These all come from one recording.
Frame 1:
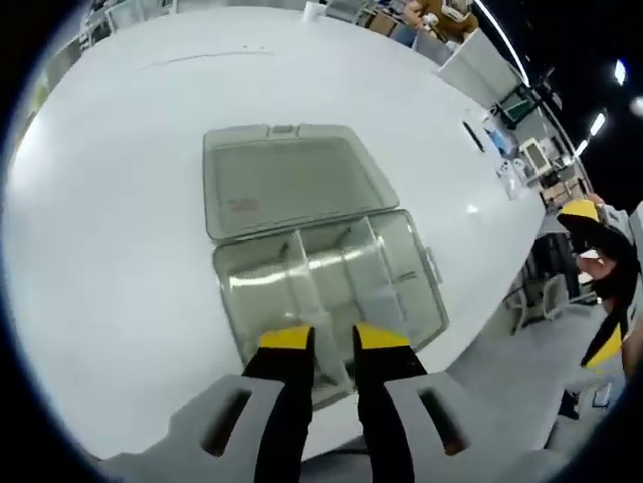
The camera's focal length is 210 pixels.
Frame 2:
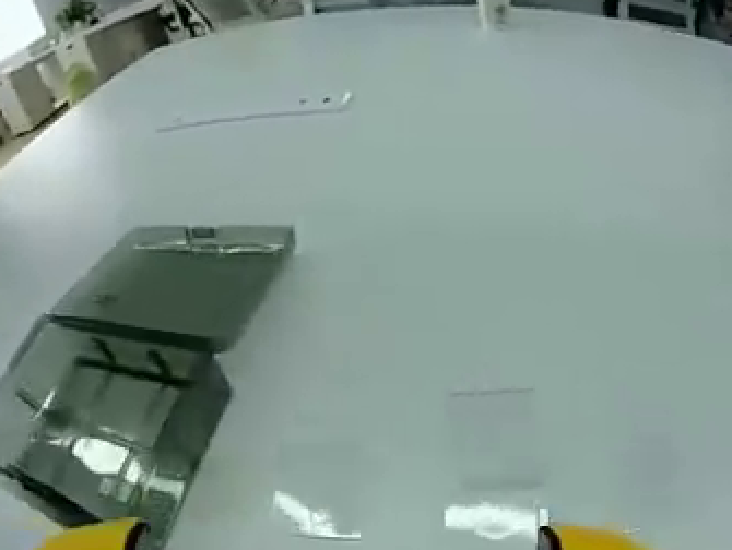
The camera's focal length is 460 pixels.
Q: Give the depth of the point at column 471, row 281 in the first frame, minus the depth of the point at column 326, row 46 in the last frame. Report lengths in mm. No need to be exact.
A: -511
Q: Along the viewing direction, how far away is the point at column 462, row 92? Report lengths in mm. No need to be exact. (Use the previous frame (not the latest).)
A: 842
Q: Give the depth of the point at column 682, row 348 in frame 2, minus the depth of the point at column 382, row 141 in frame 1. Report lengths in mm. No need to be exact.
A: -42
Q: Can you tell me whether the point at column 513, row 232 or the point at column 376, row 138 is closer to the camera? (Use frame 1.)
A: point at column 376, row 138
